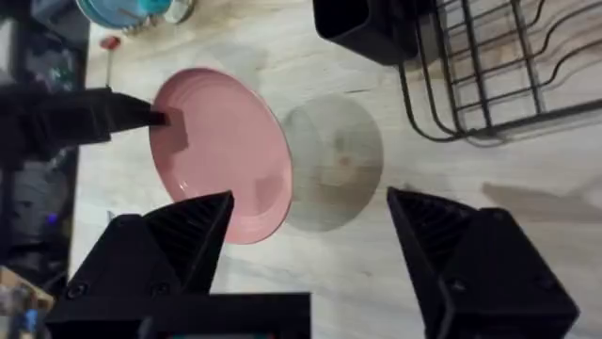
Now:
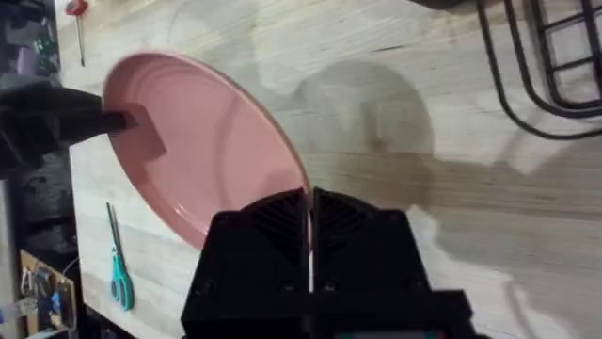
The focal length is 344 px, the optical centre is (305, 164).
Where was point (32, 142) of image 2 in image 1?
[103, 123]
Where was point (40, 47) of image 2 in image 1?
[57, 75]
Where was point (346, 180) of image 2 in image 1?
[318, 187]
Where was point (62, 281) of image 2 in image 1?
[41, 296]
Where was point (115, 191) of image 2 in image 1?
[117, 200]
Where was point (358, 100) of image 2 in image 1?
[332, 127]
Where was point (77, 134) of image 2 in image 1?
[130, 123]
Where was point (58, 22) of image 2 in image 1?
[90, 53]
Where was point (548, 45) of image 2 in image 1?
[454, 94]
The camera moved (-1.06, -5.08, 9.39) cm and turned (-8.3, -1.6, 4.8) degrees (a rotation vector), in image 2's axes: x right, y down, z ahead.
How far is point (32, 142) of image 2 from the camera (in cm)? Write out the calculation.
In image 1: (103, 123)
Lens distortion: small
With the camera's turn undone = (103, 123) rotated by (8.3, 1.6, -4.8) degrees = (106, 89)
Shift in x = 106 − 32 = 74 px
Pixels from centre = 106 − 305 = -199 px
Depth = (focal length × move right − pixels from centre × move ahead) ÷ shift = (344 × (-1.06) − (-199) × 9.39) ÷ 74 = (-364.64 − (-1868.61)) ÷ 74 = 1503.97 ÷ 74 = 20.3 cm
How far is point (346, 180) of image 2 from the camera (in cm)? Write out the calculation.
In image 1: (318, 187)
Lens distortion: small
With the camera's turn undone = (318, 187) rotated by (8.3, 1.6, -4.8) degrees = (327, 136)
Shift in y = 136 − 180 = -44 px
Pixels from centre = 136 − 164 = -28 px
Depth = (focal length × move down − pixels from centre × move ahead) ÷ shift = (344 × (-5.08) − (-28) × 9.39) ÷ (-44) = (-1747.52 − (-262.92)) ÷ (-44) = -1484.6 ÷ (-44) = 33.7 cm
